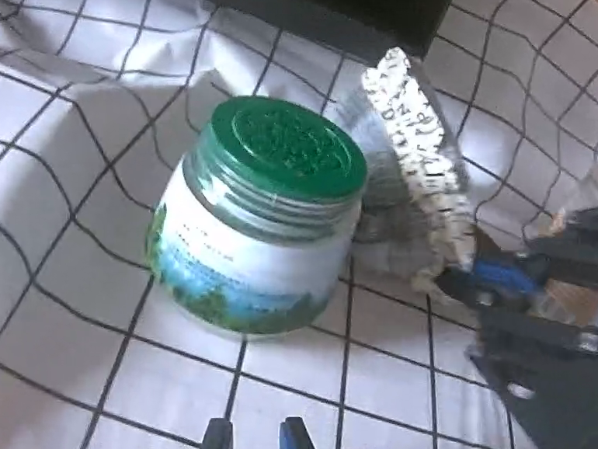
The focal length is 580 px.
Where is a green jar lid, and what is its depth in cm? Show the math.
Pixel: (280, 147)
Opposite edges: (211, 120), (364, 181)
Apparent span = sqrt((364 - 211)^2 + (181 - 120)^2) = 165 px
Physical span: about 6.2 cm
Depth = focal length * physical span / apparent span = 580 * 6.2 / 165 = 21.8 cm
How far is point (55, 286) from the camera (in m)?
0.23
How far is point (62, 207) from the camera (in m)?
0.23
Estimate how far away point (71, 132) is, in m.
0.24
